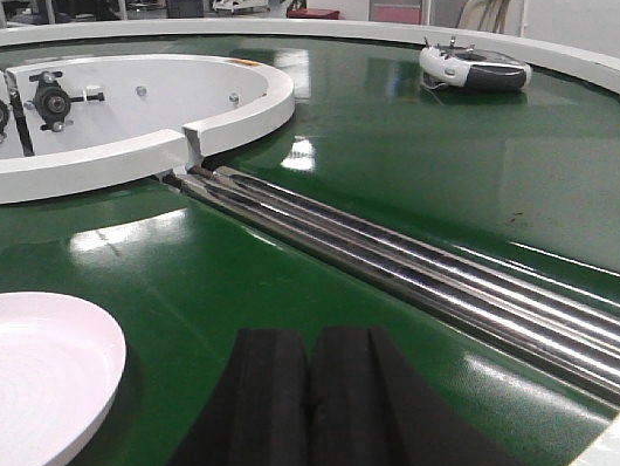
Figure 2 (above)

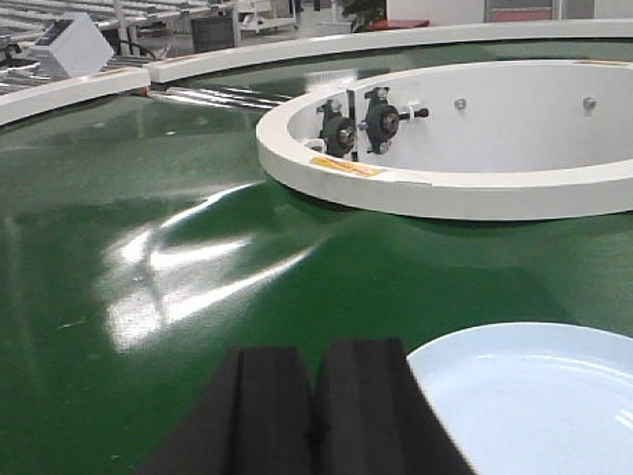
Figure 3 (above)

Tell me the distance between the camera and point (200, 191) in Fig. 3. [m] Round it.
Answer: The camera sees point (200, 191) in Fig. 3 at a depth of 0.75 metres.
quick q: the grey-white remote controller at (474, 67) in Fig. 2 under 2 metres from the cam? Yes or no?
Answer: yes
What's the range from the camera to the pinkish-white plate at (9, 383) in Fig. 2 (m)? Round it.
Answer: The pinkish-white plate at (9, 383) in Fig. 2 appears at a camera distance of 0.33 metres.
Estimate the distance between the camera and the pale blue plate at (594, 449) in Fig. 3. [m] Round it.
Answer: Looking through the camera, the pale blue plate at (594, 449) in Fig. 3 is about 0.34 metres away.
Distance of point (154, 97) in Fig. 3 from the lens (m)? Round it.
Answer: Seen from the camera, point (154, 97) in Fig. 3 lies at a depth of 1.26 metres.
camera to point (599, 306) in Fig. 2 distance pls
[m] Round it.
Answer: Point (599, 306) in Fig. 2 appears at a camera distance of 0.40 metres.
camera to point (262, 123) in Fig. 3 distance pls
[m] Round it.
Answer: The depth of point (262, 123) in Fig. 3 is 0.86 metres.
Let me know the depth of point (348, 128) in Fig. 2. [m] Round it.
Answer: The photo places point (348, 128) in Fig. 2 at a depth of 0.78 metres.
